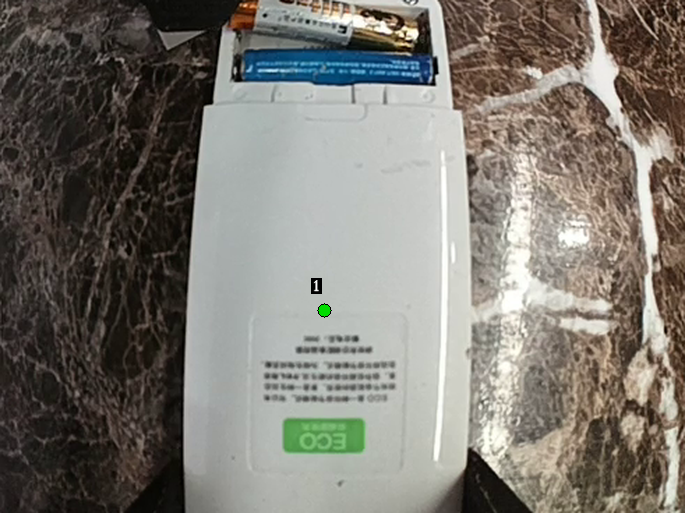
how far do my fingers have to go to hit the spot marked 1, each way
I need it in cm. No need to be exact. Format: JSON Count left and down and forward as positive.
{"left_cm": 0, "down_cm": -4, "forward_cm": 1}

